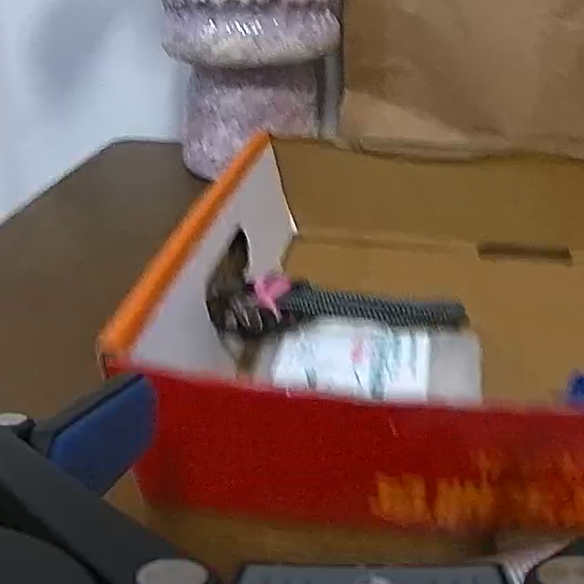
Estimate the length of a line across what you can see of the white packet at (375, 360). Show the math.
Actual span ~ 8.2 cm
Edge pixels: (263, 348), (480, 372)
Apparent span = sqrt((480 - 263)**2 + (372 - 348)**2) = 218 px
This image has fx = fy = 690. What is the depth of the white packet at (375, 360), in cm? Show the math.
Depth = focal length * actual span / apparent span = 690 * 8.2 / 218 = 26.0 cm
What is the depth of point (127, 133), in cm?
63.0
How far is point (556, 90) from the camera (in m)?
0.475
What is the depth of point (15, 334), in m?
0.319
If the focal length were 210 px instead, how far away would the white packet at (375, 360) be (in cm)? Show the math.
Depth = focal length * actual span / apparent span = 210 * 8.2 / 218 = 7.9 cm
